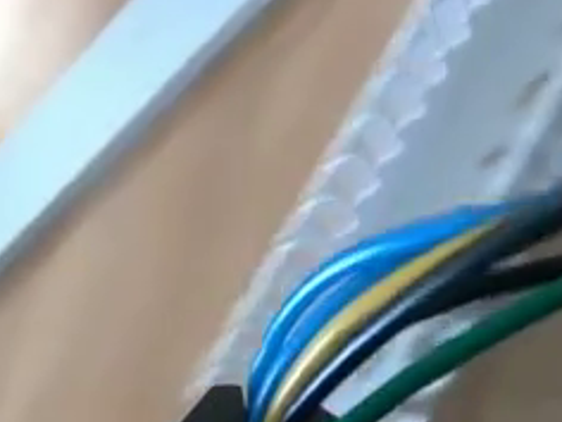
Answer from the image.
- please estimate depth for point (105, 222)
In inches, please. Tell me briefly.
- The camera is separated from point (105, 222) by 12.5 inches.
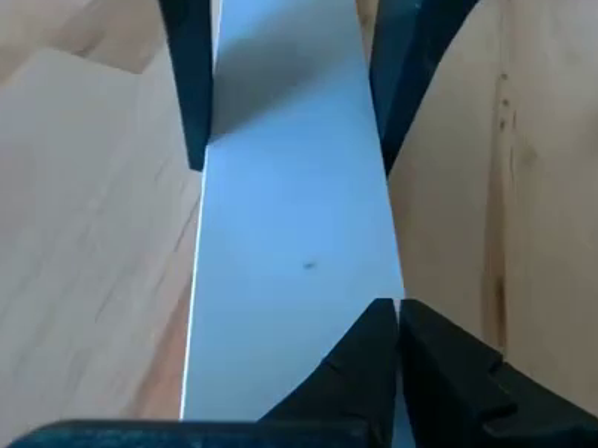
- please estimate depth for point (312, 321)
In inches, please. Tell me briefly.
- The camera is separated from point (312, 321) by 4.2 inches.
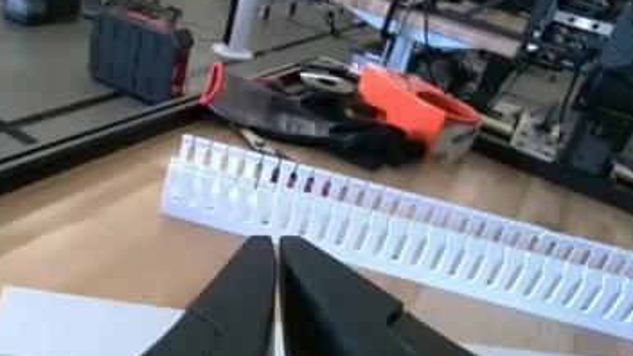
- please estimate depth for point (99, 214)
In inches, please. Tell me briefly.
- The camera is separated from point (99, 214) by 16.2 inches.
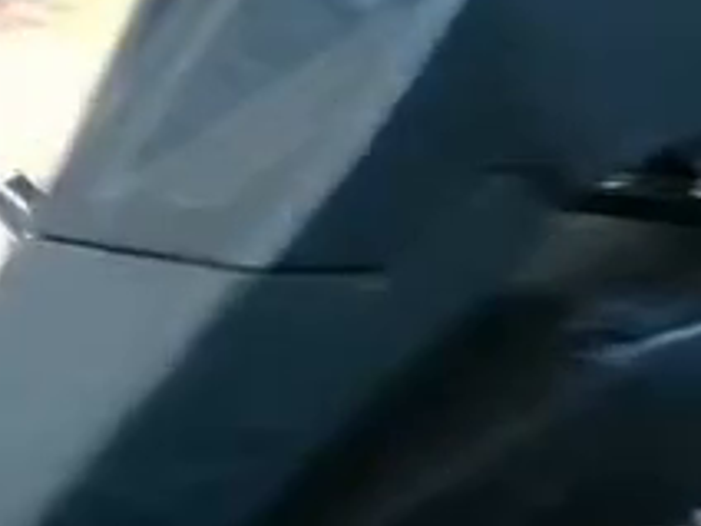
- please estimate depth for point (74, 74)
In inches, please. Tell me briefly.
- The camera is separated from point (74, 74) by 10.7 inches.
